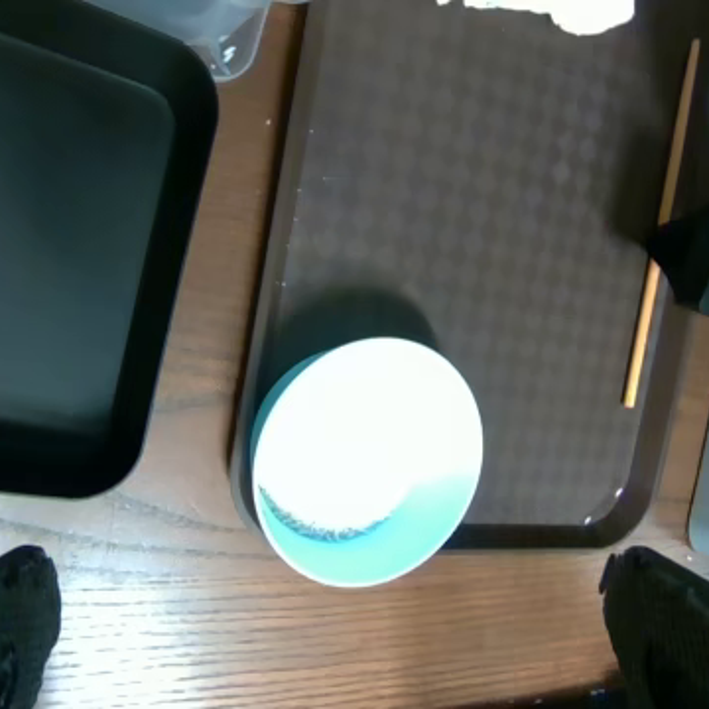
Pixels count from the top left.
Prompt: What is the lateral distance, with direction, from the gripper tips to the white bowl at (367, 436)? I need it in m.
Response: 0.020 m to the right.

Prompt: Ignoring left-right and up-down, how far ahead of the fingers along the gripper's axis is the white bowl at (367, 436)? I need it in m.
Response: 0.210 m.

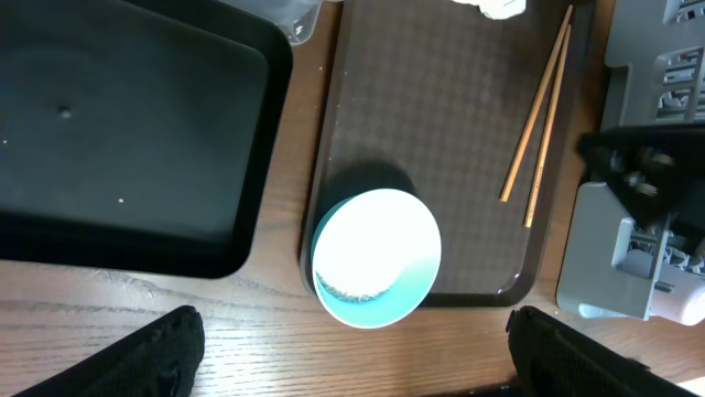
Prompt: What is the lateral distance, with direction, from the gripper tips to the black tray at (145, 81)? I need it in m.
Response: 0.149 m to the left.

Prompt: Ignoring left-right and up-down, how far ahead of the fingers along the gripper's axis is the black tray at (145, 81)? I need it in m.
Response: 0.193 m.

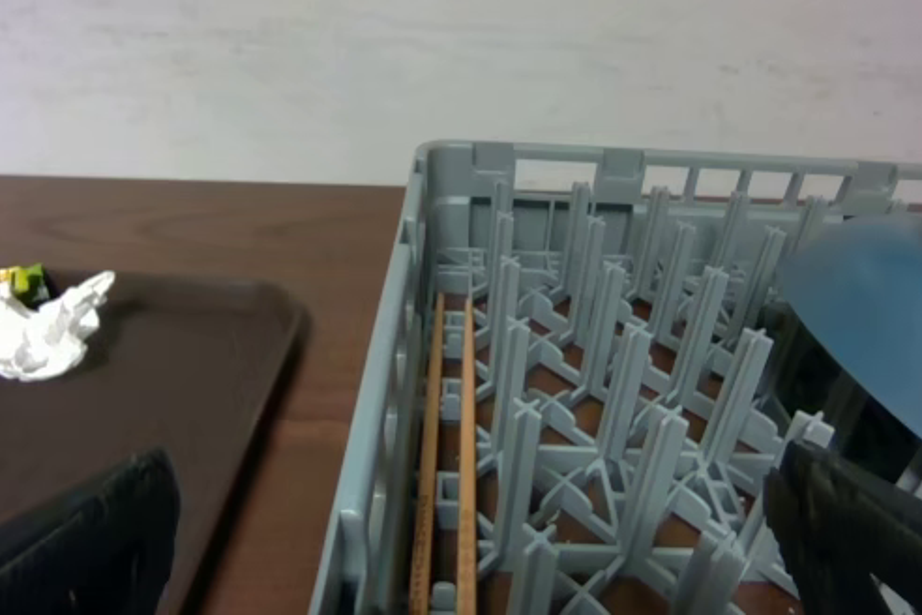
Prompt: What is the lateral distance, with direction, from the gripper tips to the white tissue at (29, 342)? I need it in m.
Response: 0.251 m to the left.

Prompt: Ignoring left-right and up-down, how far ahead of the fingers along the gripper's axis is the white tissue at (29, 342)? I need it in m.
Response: 0.226 m.

